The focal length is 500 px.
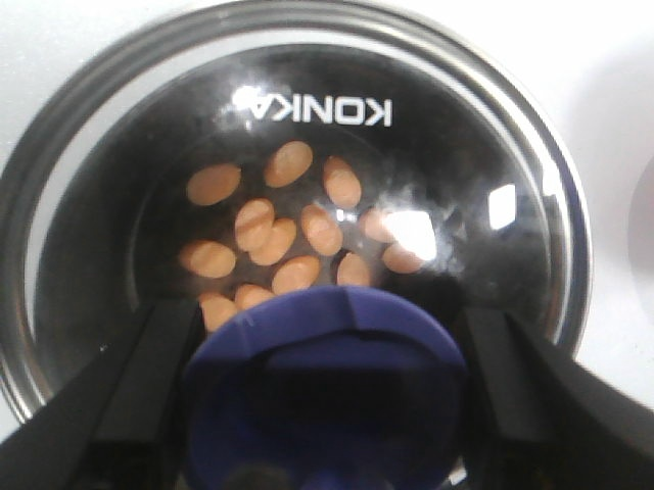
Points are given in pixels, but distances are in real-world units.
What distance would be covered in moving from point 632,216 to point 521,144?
10.7 cm

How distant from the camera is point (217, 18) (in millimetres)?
210

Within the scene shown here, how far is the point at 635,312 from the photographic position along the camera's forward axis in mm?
293

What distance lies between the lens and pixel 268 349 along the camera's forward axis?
3.47 inches

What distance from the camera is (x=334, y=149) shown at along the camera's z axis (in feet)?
0.781

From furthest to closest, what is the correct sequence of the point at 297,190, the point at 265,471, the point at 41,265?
the point at 297,190 > the point at 41,265 > the point at 265,471

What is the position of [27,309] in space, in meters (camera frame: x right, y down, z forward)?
(-0.119, 0.035, 0.200)

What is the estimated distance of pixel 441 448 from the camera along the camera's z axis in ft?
0.303

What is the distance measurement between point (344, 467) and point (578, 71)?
0.839 feet

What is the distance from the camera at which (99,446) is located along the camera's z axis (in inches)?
2.76

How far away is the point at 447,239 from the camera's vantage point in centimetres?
23.8

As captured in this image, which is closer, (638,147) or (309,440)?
(309,440)

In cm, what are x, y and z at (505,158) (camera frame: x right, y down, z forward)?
(8.0, -2.9, 22.7)

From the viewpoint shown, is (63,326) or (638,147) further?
(638,147)

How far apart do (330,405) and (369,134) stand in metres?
0.164

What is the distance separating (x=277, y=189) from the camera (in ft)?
0.775

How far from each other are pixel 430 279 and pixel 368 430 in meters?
0.148

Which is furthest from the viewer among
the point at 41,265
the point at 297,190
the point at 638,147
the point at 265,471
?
the point at 638,147

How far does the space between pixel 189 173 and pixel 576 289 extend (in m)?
0.183

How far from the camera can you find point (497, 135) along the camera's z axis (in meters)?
0.228

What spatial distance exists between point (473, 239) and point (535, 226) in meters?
0.027

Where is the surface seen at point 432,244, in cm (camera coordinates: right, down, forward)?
(5.0, 1.1, 24.0)

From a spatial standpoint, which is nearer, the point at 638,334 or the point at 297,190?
the point at 297,190
